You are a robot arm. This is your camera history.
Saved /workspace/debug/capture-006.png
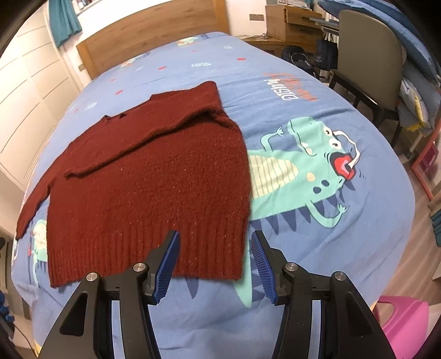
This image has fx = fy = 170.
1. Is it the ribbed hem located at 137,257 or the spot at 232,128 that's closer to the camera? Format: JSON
{"value": "ribbed hem located at 137,257"}
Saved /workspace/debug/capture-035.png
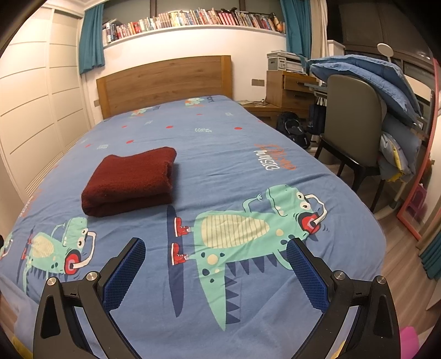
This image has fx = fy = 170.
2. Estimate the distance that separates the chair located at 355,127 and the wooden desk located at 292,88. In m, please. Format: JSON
{"value_m": 1.116}
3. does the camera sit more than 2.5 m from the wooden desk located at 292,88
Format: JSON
{"value": false}
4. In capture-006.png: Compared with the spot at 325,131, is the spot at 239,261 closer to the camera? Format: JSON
{"value": true}
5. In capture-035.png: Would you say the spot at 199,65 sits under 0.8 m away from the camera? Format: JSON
{"value": false}
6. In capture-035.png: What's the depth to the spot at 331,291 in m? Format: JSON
{"value_m": 0.055}
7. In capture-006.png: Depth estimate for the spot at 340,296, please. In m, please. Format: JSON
{"value_m": 0.048}
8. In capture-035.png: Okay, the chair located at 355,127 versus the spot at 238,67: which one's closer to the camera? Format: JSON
{"value": "chair located at 355,127"}
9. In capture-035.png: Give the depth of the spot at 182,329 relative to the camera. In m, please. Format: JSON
{"value_m": 0.197}
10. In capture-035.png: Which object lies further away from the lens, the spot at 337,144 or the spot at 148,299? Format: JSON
{"value": "spot at 337,144"}
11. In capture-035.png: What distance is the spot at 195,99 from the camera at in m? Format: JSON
{"value_m": 1.626}
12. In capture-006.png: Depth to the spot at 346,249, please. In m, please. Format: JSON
{"value_m": 0.179}
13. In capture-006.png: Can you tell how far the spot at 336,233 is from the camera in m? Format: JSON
{"value_m": 0.186}
